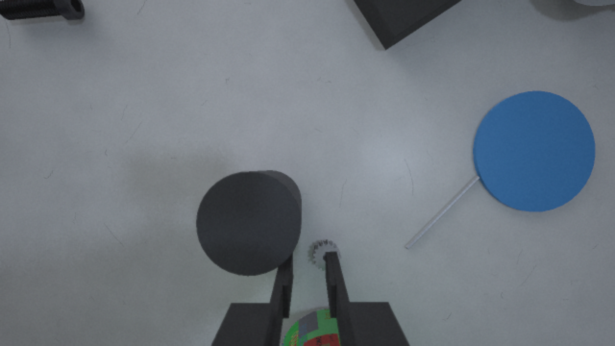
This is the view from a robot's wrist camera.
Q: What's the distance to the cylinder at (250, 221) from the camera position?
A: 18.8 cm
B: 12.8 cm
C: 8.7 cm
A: B
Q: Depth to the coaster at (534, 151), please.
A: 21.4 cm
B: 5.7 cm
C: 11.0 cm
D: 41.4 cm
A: A
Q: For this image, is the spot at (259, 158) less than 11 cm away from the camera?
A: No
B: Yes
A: A
